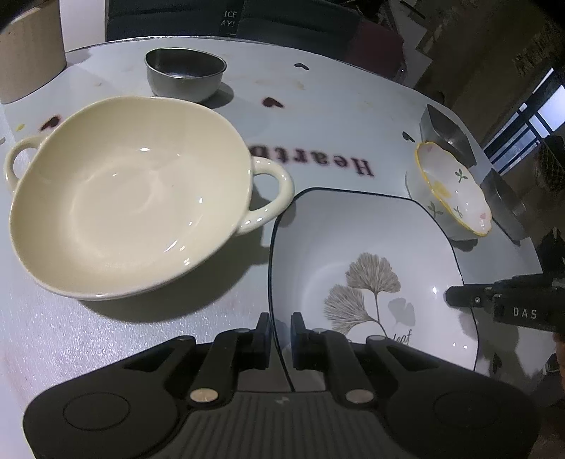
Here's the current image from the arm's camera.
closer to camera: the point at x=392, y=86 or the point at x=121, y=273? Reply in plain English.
Weighing the point at x=392, y=86 against the point at x=121, y=273 for camera distance, the nearer is the point at x=121, y=273.
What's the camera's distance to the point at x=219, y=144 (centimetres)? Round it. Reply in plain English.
The point at x=219, y=144 appears at a camera distance of 17 cm.
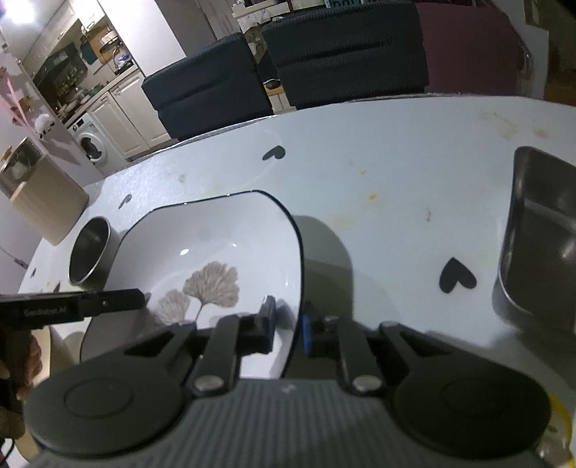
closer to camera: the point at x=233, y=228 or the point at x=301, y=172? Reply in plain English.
Weighing the point at x=233, y=228 against the point at x=301, y=172 for camera distance, the nearer is the point at x=233, y=228.
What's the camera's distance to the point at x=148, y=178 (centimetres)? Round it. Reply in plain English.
The point at x=148, y=178 appears at a camera distance of 39 cm.
